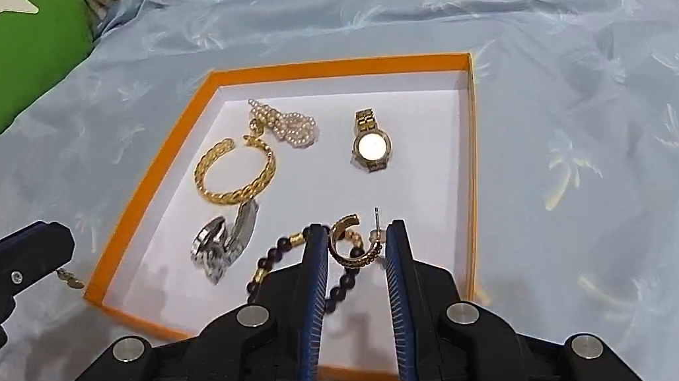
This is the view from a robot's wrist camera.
(1) In this image, would the gold watch at (371, 143) be right or left of the orange-rimmed tray at (156, 169)?
Solution: Right.
(2) Based on the photo, is the silver watch at (222, 241) too wide to grip with fingers that open to 4 centimeters?
Solution: No.
(3) Please state how far the silver watch at (222, 241) has to travel left/right, up/down and forward/back, in directions relative to the camera, to get to the gold watch at (371, 143).
Solution: 8.6 centimeters to the right, 5.7 centimeters up and 2.8 centimeters forward.
